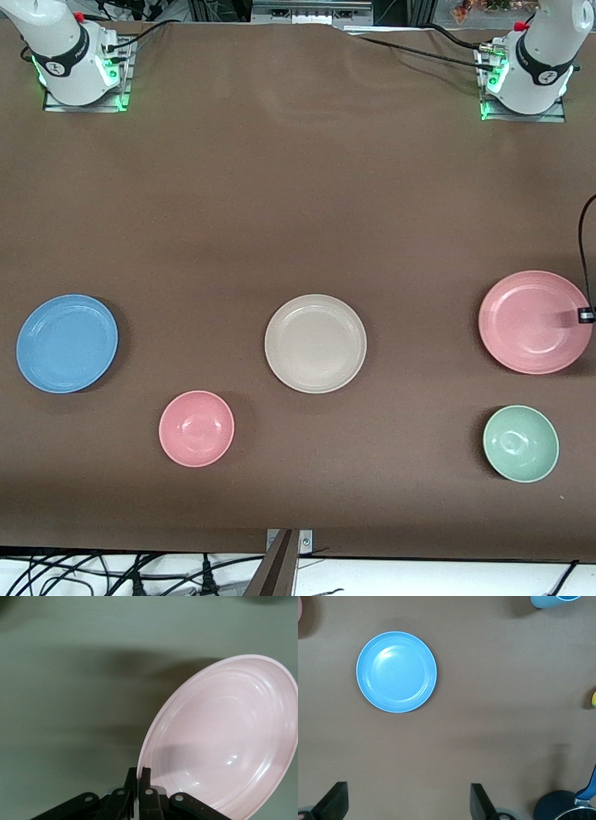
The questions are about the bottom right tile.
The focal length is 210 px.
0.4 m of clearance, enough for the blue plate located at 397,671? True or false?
True
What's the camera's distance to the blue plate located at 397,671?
53.0 cm
